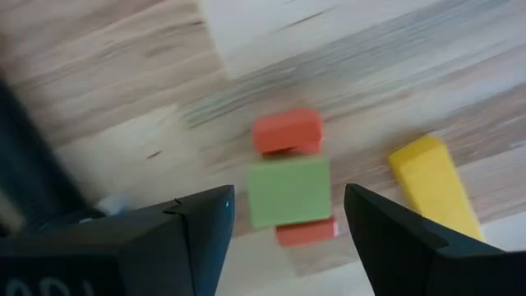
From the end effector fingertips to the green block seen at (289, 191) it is 0.4 inches.
